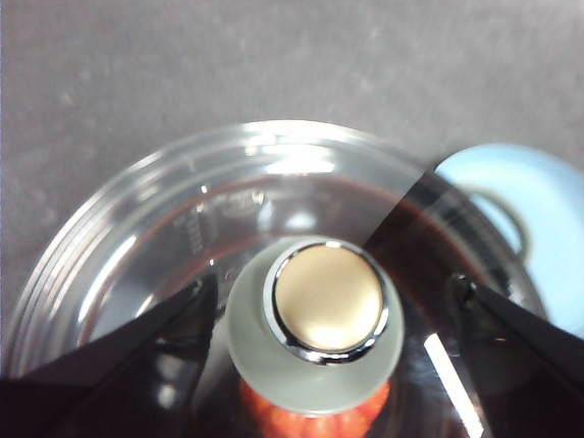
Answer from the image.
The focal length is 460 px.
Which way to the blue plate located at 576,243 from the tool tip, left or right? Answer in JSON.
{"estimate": "right"}
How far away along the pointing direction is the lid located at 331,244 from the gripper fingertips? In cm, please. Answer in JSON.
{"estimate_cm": 5}
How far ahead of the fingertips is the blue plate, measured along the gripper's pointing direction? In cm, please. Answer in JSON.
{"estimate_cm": 28}
